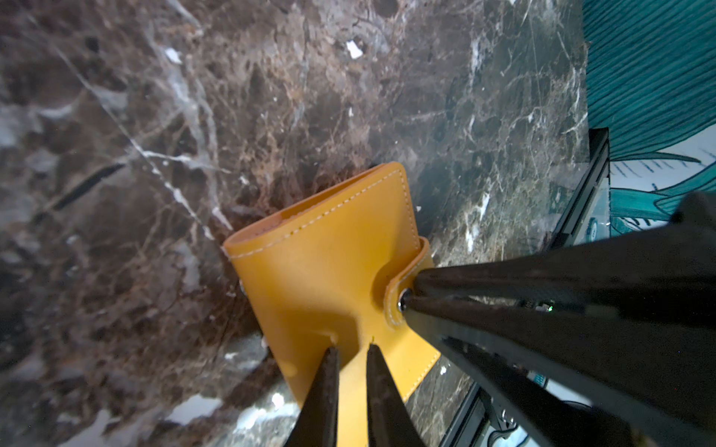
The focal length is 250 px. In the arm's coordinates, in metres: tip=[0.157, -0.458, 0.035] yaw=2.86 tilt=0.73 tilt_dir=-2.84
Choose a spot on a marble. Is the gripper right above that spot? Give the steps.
Marble: at (185, 114)
Where the gripper would land: (345, 357)
Gap right in the image ~ -0.045 m
Gap up in the image ~ 0.081 m
Image right, in the arm's axes = (cos(yaw), sin(yaw)) = (cos(2.86), sin(2.86)) = (-0.961, 0.278)
Image up, in the arm's axes = (-sin(yaw), cos(yaw)) = (-0.278, -0.961)
Move = gap right * image right + gap up * image up = -0.045 * (-0.961, 0.278) + 0.081 * (-0.278, -0.961) = (0.021, -0.090) m
New position = tip + move = (0.157, -0.458) + (0.021, -0.090) = (0.178, -0.548) m
Distance to move = sqrt(0.021**2 + (-0.090)**2) = 0.092 m
Lined up (within 0.02 m)? 0.092 >= 0.02, so no
